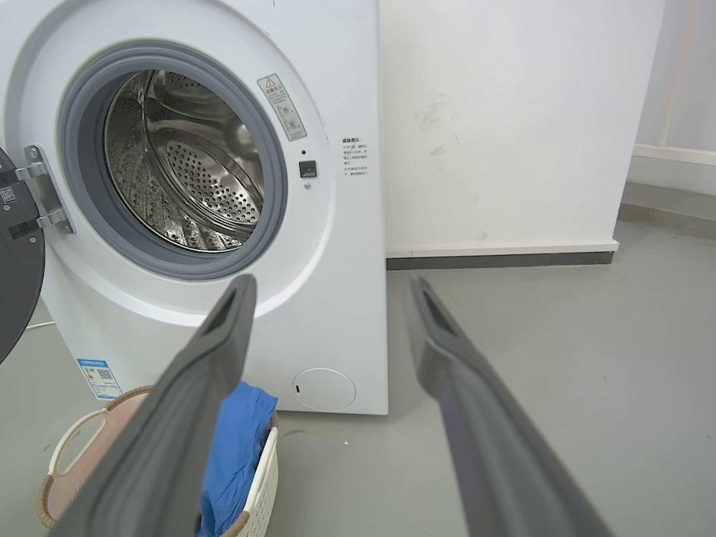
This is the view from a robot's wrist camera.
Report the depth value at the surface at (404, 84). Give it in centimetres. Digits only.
96.0

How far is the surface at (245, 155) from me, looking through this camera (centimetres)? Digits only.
84.9

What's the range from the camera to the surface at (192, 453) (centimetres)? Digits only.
6.6

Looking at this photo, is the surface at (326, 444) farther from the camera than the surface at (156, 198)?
no

